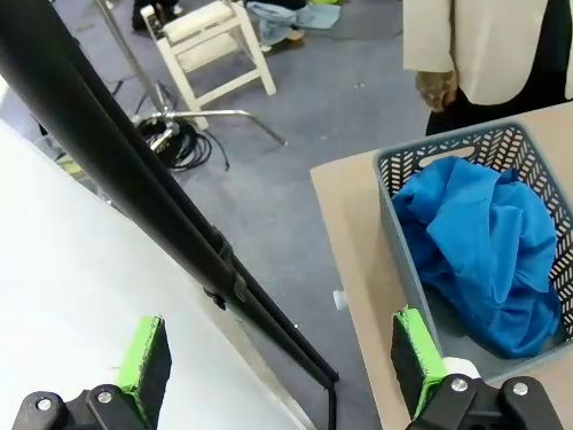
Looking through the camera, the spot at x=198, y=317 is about 1.3 m away.
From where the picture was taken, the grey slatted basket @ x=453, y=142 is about 0.5 m away.
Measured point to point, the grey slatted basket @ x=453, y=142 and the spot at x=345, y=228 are 0.2 m apart.
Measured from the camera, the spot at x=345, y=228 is 0.6 m away.
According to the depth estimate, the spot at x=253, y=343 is 1.4 m from the camera.
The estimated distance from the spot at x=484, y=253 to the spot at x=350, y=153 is 1.4 m.
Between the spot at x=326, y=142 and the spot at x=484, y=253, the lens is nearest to the spot at x=484, y=253.
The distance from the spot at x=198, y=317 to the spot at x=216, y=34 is 1.2 m.
